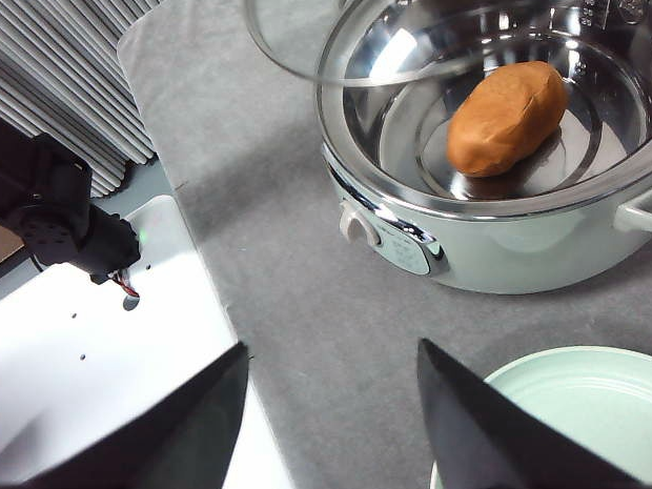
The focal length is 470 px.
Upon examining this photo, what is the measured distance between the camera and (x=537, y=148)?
0.348 meters

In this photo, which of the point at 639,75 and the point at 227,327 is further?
the point at 227,327

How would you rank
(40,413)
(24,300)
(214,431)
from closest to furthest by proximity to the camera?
(214,431) < (40,413) < (24,300)

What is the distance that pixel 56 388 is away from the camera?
0.467 m

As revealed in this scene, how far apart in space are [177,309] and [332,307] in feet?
0.517

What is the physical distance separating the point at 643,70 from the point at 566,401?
22.7 cm

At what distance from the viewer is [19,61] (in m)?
1.265

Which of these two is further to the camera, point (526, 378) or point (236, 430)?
point (526, 378)

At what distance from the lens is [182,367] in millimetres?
429

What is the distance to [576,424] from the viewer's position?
306 millimetres

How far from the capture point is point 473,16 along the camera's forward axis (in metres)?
0.378

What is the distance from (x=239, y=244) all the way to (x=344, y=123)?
19.2cm

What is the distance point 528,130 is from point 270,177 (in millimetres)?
258

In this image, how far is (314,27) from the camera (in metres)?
0.556

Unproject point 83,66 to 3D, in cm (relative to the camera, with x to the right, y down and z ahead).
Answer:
(-68.5, -50.3, 135.8)

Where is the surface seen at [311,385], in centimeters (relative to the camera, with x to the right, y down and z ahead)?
(-1.1, 11.3, 38.1)

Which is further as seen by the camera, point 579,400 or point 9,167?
point 9,167

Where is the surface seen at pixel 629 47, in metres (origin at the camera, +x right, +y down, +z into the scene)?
(0.206, -0.134, 0.321)

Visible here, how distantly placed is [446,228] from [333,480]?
206mm

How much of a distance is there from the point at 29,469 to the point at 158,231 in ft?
0.816

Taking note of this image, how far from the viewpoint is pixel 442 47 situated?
1.308ft

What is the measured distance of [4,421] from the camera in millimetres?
472

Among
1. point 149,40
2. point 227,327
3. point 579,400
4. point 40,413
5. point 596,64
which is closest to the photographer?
point 579,400
